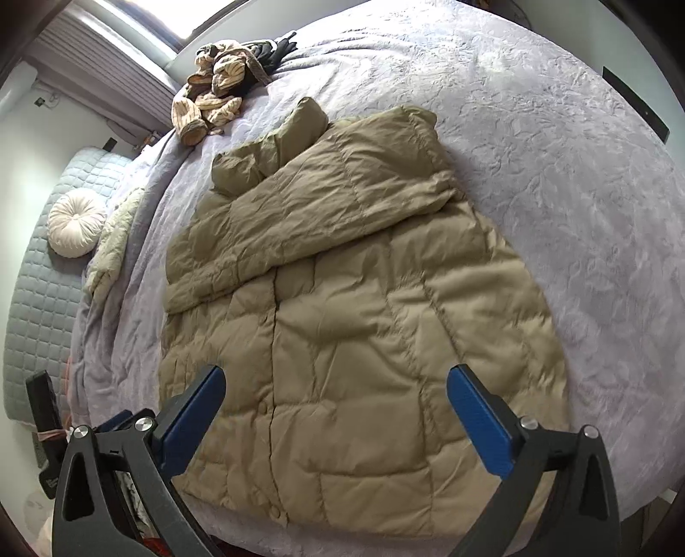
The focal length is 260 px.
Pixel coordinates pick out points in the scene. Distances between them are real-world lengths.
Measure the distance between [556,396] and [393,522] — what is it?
0.17 metres

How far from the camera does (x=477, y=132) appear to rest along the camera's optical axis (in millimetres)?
278

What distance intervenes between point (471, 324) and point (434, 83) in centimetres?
41.3

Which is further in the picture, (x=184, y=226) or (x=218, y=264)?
(x=184, y=226)

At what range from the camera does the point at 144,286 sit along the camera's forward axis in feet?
1.99

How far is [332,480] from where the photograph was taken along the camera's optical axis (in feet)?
0.67

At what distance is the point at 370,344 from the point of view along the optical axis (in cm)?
23.6

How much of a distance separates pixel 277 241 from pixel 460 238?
8.32 inches

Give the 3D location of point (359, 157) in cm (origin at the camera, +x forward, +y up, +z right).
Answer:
(28.5, 15.9, 2.5)

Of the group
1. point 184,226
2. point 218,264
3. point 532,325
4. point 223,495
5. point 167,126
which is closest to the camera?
point 532,325

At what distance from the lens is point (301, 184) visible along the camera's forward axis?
323 mm

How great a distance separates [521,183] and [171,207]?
826 mm

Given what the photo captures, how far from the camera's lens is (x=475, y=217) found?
0.747ft

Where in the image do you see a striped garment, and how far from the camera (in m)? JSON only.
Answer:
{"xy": [210, 102], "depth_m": 0.643}

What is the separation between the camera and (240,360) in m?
0.30

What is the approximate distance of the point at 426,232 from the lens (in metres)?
0.24

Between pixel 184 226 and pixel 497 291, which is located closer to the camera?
pixel 497 291

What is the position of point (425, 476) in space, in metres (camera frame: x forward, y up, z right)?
(0.175, -0.148, 0.072)
